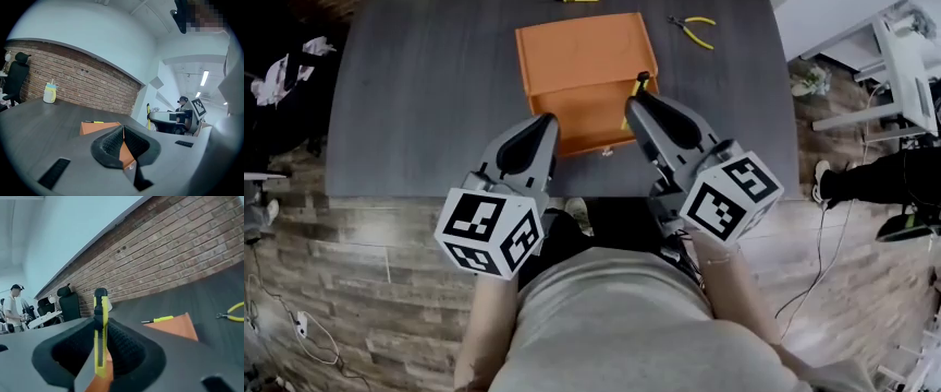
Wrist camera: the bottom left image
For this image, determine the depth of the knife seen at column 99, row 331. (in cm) 11.4 centimetres
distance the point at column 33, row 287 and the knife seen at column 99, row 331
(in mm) 3884 millimetres
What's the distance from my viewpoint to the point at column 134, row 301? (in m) 0.814 metres
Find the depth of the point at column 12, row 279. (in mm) 2540 millimetres
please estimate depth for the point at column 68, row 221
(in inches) 34.7 inches
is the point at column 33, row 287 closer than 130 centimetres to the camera no
